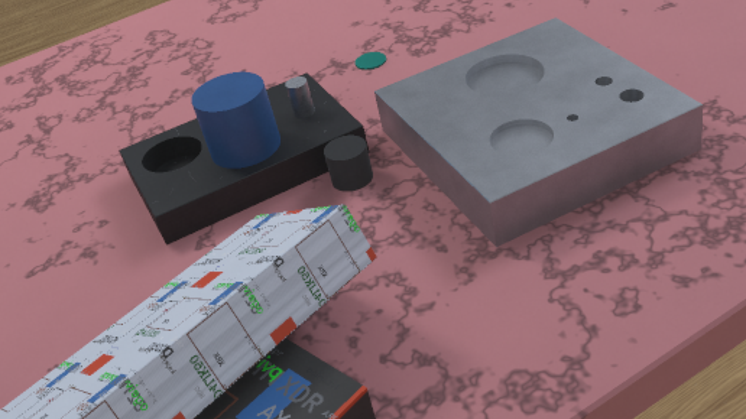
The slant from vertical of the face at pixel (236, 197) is 0 deg.
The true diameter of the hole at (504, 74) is 5.2 cm.
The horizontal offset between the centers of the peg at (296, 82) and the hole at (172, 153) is 9.3 cm.
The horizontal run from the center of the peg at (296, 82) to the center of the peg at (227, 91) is 4.9 cm.
